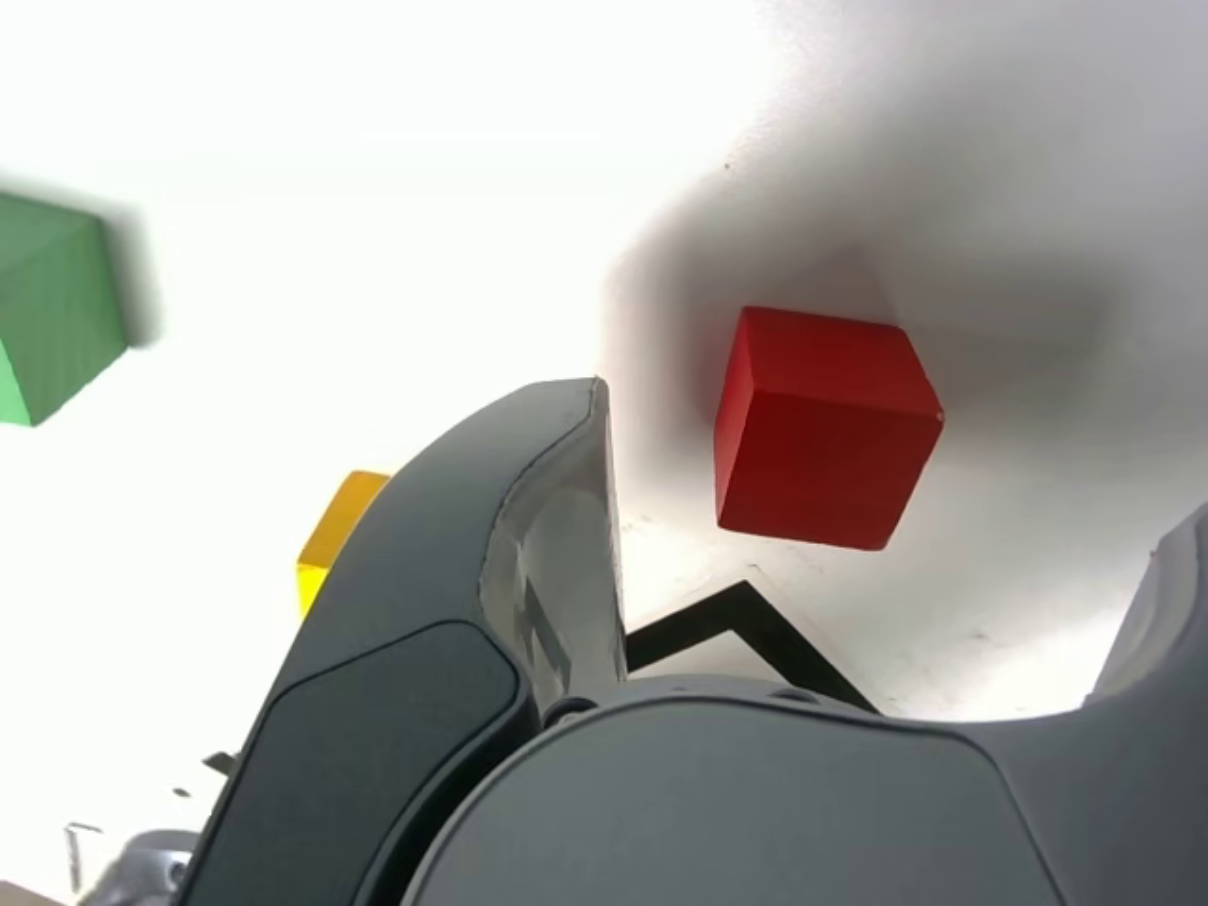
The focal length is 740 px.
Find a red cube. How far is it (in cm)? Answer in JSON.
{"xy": [827, 416], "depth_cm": 15.2}
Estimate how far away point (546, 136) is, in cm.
16.2
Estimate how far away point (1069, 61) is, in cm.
14.3
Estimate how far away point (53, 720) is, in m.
0.348
